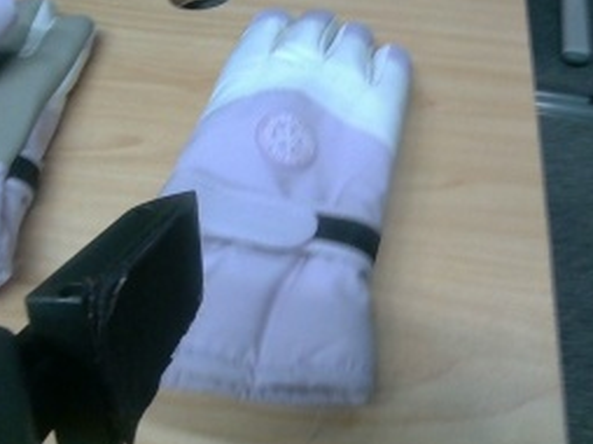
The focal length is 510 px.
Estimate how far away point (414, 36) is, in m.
0.362
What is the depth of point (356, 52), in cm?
28.6
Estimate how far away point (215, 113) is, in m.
0.251
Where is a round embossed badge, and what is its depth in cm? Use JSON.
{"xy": [285, 136], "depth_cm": 23.8}
